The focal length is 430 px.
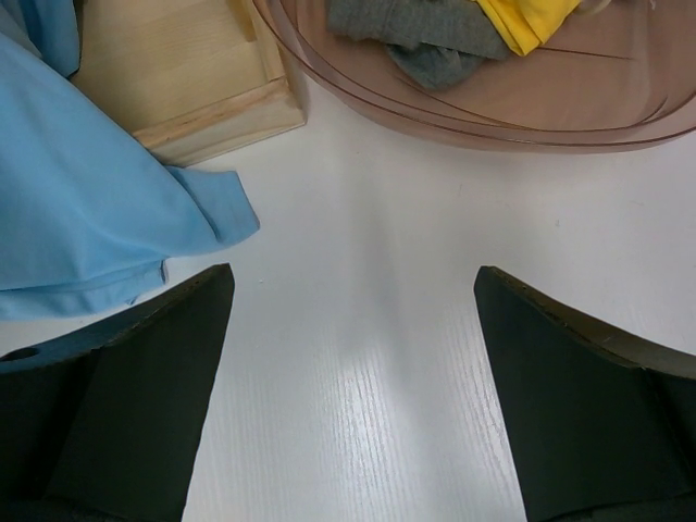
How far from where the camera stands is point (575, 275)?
325 mm

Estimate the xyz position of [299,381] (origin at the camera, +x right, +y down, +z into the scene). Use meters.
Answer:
(-0.043, 0.094, 0.340)

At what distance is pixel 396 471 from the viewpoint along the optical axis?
1.044 feet

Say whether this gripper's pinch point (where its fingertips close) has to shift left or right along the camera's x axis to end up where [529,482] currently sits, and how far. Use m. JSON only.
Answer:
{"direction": "right", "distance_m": 0.048}

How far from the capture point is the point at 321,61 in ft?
0.93

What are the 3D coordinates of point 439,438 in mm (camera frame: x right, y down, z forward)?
(65, 131, 318)

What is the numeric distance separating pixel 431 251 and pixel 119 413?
11.30 inches

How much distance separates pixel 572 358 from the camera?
85 mm

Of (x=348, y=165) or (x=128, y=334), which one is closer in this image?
(x=128, y=334)

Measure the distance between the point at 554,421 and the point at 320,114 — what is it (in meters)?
0.34

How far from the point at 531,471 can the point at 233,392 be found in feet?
0.93

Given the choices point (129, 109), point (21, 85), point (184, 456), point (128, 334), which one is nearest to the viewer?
point (128, 334)

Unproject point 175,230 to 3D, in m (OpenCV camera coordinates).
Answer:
(-0.148, -0.028, 0.354)

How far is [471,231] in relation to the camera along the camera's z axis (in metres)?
0.34

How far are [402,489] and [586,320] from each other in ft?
0.88

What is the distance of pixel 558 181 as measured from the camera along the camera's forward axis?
0.34 m

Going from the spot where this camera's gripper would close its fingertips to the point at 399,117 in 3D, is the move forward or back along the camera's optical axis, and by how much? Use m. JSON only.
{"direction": "forward", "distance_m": 0.127}

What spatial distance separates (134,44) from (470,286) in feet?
1.31

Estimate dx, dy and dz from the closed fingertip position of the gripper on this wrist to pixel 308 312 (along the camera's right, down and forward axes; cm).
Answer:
(-3.5, 2.3, 19.9)

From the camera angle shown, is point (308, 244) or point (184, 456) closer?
point (184, 456)

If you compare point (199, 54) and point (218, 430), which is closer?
point (218, 430)

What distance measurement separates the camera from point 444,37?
1.021 feet

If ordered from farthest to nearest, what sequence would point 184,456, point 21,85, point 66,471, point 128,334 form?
point 21,85
point 184,456
point 128,334
point 66,471

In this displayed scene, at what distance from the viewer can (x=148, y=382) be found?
9.3 centimetres

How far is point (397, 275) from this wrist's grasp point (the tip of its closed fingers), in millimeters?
198

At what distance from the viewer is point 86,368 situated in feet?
0.24

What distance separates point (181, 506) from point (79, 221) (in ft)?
0.98
